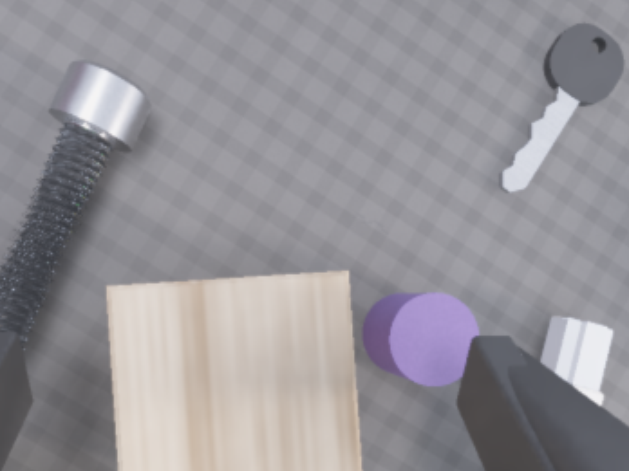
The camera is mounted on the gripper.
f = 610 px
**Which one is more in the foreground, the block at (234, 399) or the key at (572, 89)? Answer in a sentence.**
Of the key at (572, 89) and the block at (234, 399), the one nearer the lens is the block.

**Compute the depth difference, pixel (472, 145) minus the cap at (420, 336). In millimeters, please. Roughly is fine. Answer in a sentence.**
The additional distance from the camera to pixel (472, 145), beyond the cap at (420, 336), is 28 millimeters.

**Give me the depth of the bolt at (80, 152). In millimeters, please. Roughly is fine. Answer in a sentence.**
The bolt at (80, 152) has a depth from the camera of 122 millimeters.

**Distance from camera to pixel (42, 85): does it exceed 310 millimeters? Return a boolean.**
false

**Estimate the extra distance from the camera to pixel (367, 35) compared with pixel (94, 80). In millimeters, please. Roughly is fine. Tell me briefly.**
The extra depth of pixel (367, 35) over pixel (94, 80) is 33 millimeters.

